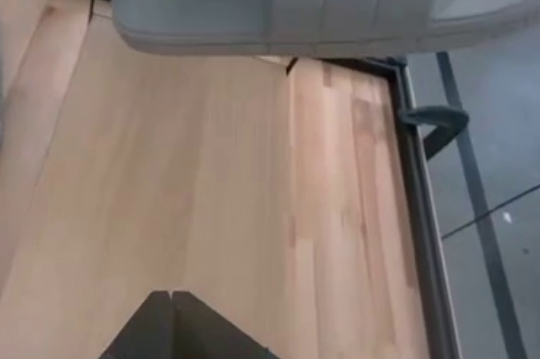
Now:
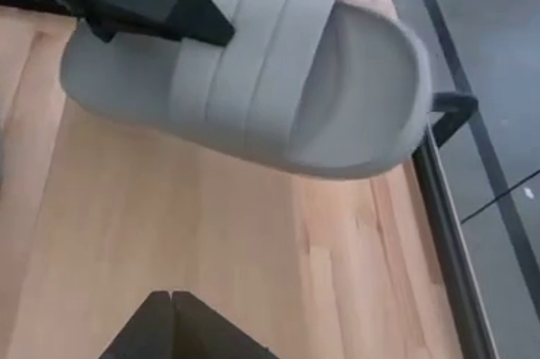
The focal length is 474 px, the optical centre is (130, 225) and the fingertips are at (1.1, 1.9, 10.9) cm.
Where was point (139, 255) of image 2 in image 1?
[129, 232]
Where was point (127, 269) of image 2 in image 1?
[117, 247]
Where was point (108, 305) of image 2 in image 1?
[97, 282]
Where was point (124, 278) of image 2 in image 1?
[113, 256]
